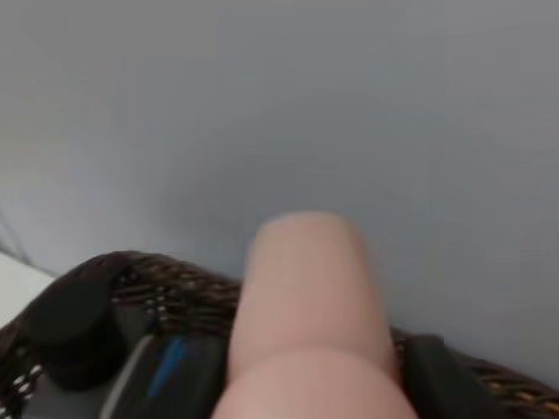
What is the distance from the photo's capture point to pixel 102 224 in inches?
20.46

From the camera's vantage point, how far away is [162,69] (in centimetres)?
36.8

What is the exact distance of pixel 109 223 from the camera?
0.513 m

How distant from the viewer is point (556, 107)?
0.870 feet

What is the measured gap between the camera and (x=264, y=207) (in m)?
0.402

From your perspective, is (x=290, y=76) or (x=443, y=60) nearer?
(x=443, y=60)

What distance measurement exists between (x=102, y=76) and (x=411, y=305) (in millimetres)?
215

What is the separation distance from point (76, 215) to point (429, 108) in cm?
32.2

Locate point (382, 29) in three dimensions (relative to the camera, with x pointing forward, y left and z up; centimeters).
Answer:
(27.9, -4.1, 7.1)

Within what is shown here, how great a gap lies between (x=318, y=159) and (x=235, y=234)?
0.104 m

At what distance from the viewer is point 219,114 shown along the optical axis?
368mm

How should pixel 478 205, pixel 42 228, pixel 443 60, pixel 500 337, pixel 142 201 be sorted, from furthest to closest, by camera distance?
1. pixel 42 228
2. pixel 142 201
3. pixel 500 337
4. pixel 478 205
5. pixel 443 60

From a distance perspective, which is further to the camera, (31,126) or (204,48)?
(31,126)

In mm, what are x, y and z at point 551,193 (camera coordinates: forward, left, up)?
(294, -113, 7)

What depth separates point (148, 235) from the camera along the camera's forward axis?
1.622 feet

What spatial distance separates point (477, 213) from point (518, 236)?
0.068ft

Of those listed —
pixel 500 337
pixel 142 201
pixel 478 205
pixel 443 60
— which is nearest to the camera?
pixel 443 60

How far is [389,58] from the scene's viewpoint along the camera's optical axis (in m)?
0.287

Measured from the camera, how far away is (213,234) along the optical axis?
0.449m

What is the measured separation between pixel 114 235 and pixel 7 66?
0.462 feet

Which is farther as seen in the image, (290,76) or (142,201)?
(142,201)

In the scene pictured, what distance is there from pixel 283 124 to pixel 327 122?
0.026 meters

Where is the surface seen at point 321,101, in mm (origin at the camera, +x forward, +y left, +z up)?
(323, -19, 50)
